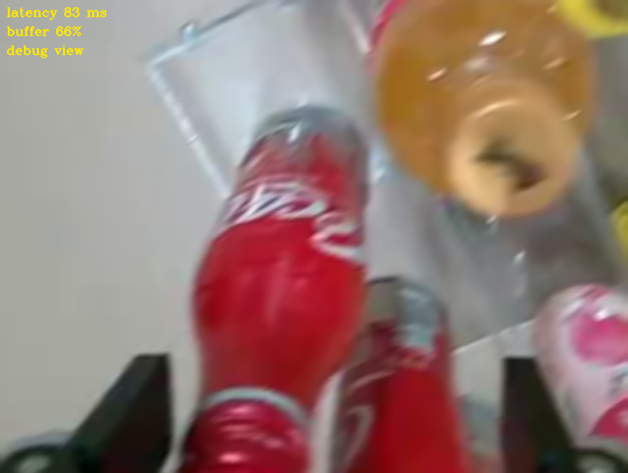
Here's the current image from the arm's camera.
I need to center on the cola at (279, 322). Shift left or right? Left.
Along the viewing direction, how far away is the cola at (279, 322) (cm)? 18.4 centimeters.
